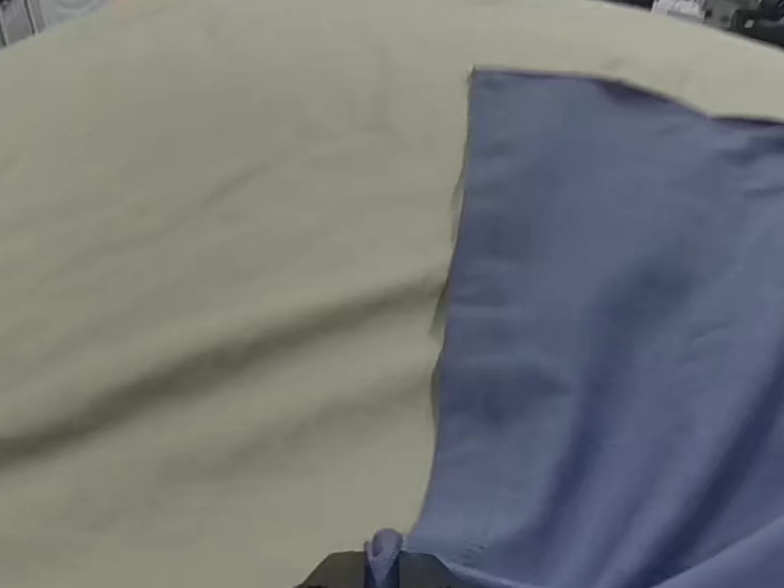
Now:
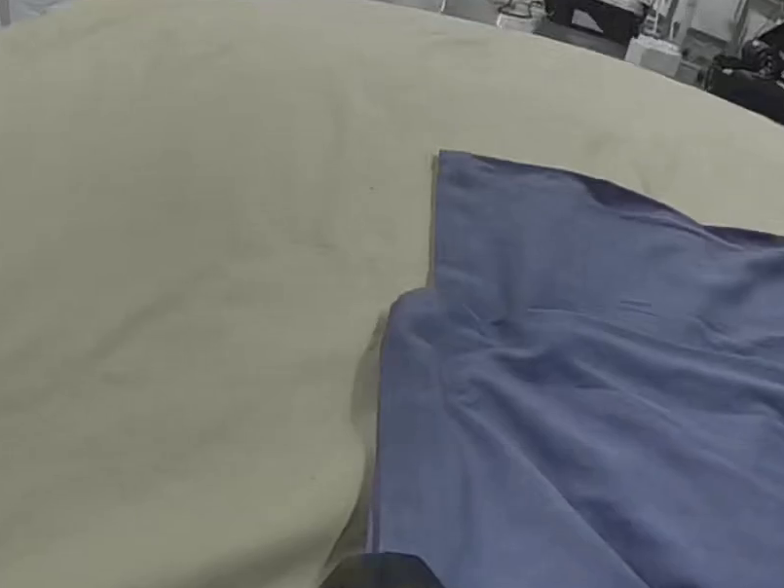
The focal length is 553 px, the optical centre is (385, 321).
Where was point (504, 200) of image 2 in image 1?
[534, 95]
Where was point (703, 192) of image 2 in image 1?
[714, 94]
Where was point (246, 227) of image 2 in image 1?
[321, 120]
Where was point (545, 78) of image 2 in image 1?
[565, 20]
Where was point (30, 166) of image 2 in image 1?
[123, 102]
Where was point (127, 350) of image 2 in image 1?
[236, 195]
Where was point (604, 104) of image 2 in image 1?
[620, 37]
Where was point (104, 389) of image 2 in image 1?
[221, 218]
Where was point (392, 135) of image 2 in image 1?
[433, 61]
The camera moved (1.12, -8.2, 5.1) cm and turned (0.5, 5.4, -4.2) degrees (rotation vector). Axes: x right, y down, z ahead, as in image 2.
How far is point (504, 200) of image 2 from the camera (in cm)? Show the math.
Same point in image 1: (534, 95)
Lens distortion: too large to triangulate
Estimated depth ≈ 35.3 cm
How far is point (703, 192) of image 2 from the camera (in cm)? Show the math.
Same point in image 1: (714, 94)
Lens distortion: too large to triangulate
Estimated depth ≈ 44.6 cm
